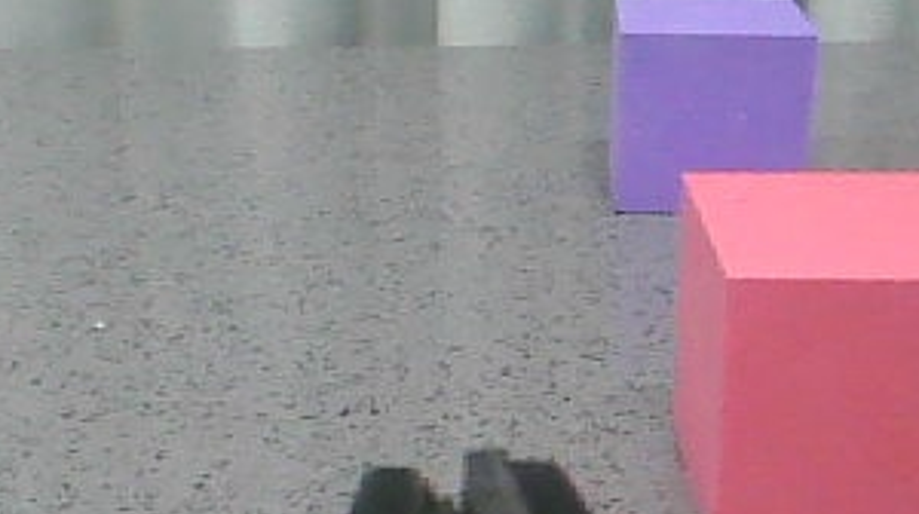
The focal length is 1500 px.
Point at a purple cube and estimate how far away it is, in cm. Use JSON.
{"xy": [715, 74], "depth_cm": 46.7}
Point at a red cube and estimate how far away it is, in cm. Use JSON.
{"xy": [865, 313], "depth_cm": 27.7}
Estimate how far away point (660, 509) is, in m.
0.31
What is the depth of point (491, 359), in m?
0.38
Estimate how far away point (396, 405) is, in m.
0.36
